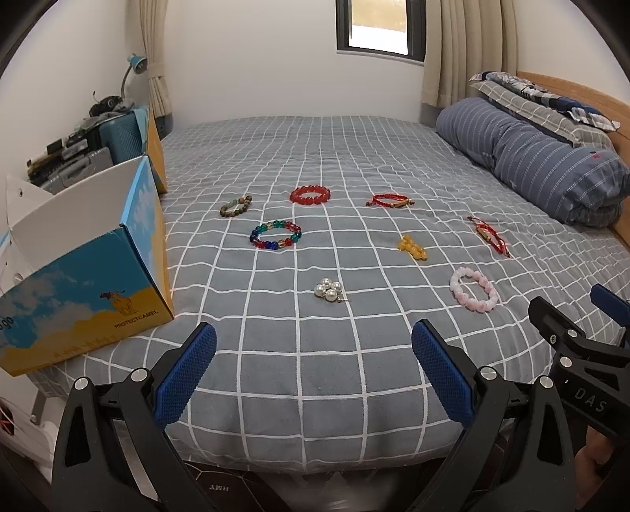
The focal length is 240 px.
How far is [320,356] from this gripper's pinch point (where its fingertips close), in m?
0.068

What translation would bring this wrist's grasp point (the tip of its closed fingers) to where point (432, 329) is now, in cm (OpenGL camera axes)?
(5.3, 0.3, 3.5)

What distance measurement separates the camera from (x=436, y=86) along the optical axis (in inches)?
34.45

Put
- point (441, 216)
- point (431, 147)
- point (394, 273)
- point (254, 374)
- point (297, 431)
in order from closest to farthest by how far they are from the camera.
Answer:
point (297, 431) < point (254, 374) < point (394, 273) < point (441, 216) < point (431, 147)

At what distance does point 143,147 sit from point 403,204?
1.213 metres

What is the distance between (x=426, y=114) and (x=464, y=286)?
1278mm

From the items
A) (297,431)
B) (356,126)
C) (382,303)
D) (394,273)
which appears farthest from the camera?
(356,126)

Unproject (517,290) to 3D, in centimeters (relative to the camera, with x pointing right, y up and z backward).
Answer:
(27.1, -4.2, -23.4)

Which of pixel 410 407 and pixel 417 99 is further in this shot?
pixel 417 99

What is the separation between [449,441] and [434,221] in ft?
1.064

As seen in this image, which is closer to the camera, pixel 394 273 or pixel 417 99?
pixel 394 273

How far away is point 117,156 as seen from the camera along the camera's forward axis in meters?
0.754

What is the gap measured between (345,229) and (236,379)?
0.237 m

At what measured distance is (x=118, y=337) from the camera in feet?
0.589

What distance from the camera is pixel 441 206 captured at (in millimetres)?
402

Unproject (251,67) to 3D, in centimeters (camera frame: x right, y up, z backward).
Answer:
(-32.6, 101.0, -94.9)

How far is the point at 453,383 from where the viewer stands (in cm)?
6.7

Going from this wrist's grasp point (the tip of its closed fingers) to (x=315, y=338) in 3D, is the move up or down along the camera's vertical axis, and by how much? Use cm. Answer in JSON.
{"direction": "down", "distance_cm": 3.2}

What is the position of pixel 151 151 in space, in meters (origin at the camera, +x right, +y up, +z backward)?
(-0.267, 0.178, -0.305)

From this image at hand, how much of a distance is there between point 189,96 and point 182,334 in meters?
1.414

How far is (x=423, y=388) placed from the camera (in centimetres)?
15.6

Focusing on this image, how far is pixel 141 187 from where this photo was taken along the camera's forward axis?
0.212 meters

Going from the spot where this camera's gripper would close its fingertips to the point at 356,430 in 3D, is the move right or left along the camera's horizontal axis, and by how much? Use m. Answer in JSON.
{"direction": "right", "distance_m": 0.033}

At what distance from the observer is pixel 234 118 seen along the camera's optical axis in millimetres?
1126

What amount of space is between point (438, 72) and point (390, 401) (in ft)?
4.483

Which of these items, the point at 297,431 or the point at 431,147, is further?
the point at 431,147

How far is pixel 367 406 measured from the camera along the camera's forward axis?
0.153m
